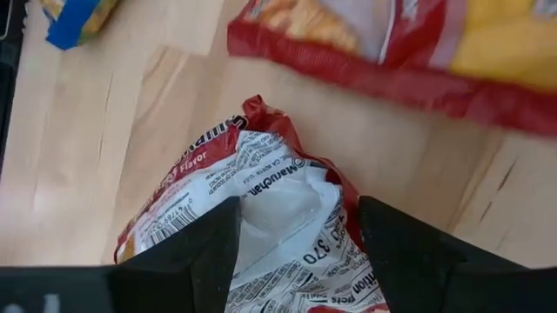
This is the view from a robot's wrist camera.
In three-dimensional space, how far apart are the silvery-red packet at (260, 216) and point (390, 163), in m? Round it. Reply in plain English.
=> Around 0.06 m.
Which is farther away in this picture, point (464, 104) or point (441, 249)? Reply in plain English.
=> I'd go with point (464, 104).
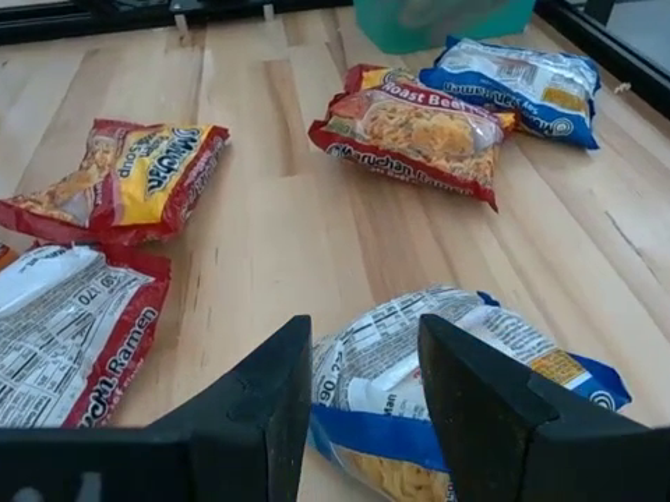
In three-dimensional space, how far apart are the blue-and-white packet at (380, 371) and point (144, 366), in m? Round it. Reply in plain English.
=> Around 0.13 m.
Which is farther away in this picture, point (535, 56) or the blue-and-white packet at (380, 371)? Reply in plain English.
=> I'd go with point (535, 56).
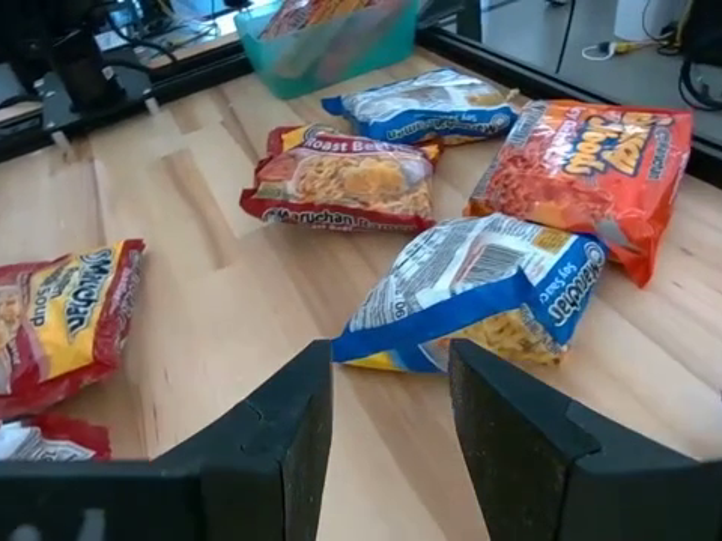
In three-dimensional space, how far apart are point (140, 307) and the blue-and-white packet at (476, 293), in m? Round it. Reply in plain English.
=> Around 0.23 m.
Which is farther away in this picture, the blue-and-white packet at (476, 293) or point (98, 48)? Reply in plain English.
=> I'd go with point (98, 48).
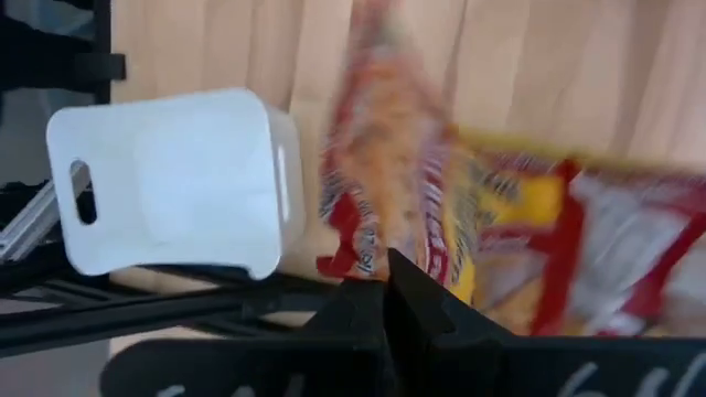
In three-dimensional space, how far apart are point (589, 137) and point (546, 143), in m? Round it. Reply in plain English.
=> Around 0.03 m.
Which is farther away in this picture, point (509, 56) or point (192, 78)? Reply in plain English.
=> I'd go with point (192, 78).
